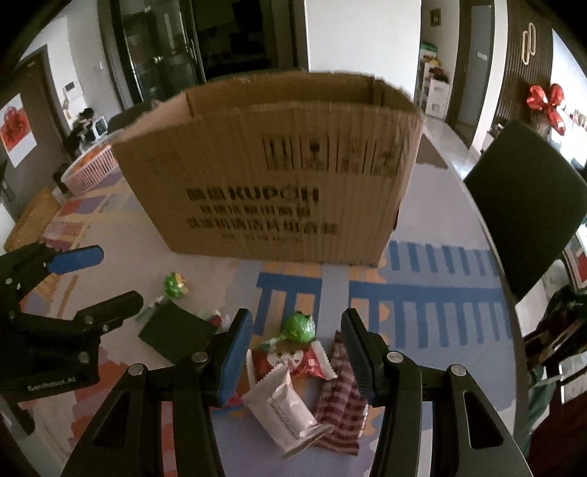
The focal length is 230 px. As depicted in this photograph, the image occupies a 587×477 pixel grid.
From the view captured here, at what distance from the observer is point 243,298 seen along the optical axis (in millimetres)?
206

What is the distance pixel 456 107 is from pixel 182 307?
12.163 ft

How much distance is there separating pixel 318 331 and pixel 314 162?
133mm

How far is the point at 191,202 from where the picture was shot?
168mm

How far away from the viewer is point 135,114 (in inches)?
23.25

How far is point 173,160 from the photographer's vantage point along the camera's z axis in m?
0.13

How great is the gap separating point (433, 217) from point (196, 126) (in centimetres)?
27.6

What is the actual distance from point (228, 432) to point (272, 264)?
0.17m

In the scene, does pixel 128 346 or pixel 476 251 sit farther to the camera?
pixel 476 251

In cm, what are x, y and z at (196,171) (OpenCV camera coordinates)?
(-7.1, -5.7, 14.1)

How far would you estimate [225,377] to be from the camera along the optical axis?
0.07m

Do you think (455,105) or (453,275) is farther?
(455,105)

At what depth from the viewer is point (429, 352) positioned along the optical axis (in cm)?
15.9

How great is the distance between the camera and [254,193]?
0.15 metres

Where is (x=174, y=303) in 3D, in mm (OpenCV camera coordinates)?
(-119, 50, 193)

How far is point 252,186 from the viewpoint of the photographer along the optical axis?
0.489 feet

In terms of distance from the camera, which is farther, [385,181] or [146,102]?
[146,102]
